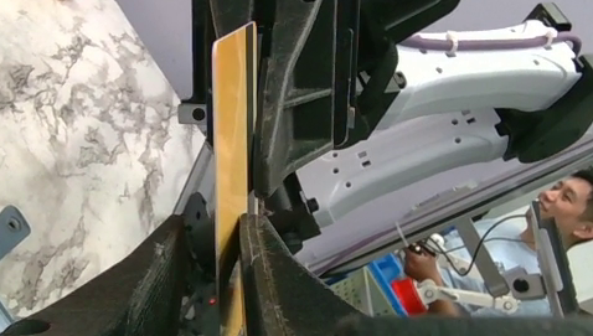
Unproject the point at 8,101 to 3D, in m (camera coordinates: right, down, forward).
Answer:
(-0.233, -0.054, 0.409)

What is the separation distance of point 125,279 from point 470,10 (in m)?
0.749

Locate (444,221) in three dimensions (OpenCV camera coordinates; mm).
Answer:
(230, 84, 878)

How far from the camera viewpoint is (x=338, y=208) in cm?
52.9

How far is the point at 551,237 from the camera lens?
82.2cm

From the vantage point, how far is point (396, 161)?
522 mm

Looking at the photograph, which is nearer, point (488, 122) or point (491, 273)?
point (488, 122)

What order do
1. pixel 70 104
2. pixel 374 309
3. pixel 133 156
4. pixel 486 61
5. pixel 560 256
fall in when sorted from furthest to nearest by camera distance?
pixel 374 309
pixel 560 256
pixel 133 156
pixel 70 104
pixel 486 61

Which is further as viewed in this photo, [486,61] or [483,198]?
[483,198]

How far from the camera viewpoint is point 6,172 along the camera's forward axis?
0.372 metres

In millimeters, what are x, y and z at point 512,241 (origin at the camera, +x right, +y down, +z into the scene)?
(362, 123, 955)

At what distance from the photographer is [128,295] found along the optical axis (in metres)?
0.085

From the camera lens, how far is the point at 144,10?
76.3 cm

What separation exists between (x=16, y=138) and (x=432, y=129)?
1.208ft

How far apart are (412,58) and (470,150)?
0.528ft

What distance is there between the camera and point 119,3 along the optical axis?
75.7 cm

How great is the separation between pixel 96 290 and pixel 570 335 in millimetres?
73

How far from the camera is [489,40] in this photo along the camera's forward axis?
43.2 centimetres

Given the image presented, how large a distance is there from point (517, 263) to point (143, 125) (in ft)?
2.217

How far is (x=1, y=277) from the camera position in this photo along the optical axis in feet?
1.069

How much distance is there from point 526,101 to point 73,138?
395 millimetres

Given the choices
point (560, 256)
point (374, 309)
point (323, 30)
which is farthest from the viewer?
point (374, 309)

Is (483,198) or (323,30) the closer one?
(323,30)
